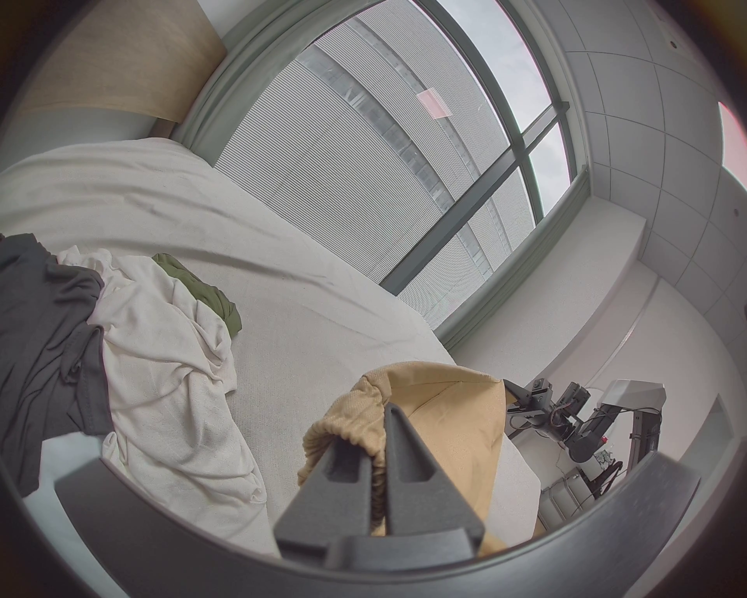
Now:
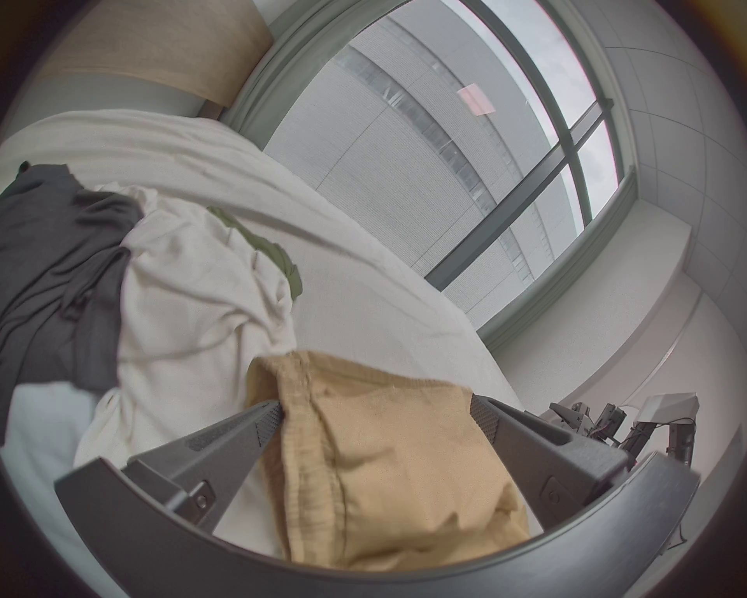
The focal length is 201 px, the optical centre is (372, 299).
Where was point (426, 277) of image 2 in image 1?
[382, 281]
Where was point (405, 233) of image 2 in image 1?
[358, 241]
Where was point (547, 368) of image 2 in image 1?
[505, 359]
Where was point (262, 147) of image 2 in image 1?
[213, 162]
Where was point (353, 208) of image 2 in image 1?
[305, 220]
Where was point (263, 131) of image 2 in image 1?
[216, 144]
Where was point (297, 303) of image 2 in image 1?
[237, 339]
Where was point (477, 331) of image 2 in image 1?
[436, 329]
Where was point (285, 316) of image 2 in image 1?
[224, 356]
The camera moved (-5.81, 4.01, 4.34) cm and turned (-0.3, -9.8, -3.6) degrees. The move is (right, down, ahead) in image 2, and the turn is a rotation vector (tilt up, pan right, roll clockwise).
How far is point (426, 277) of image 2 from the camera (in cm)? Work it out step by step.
In image 1: (382, 281)
Lens distortion: small
Corrected for the turn = (382, 281) rotated by (0.3, 9.8, 3.6) degrees = (418, 281)
Disparity in x = 418 - 426 = -8 px, too small to triangulate
Depth ≈ 147.9 cm
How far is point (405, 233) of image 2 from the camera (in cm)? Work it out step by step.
In image 1: (358, 241)
Lens distortion: small
Corrected for the turn = (358, 241) rotated by (0.3, 9.8, 3.6) degrees = (396, 240)
Disparity in x = 396 - 405 = -9 px, too small to triangulate
Depth ≈ 122.8 cm
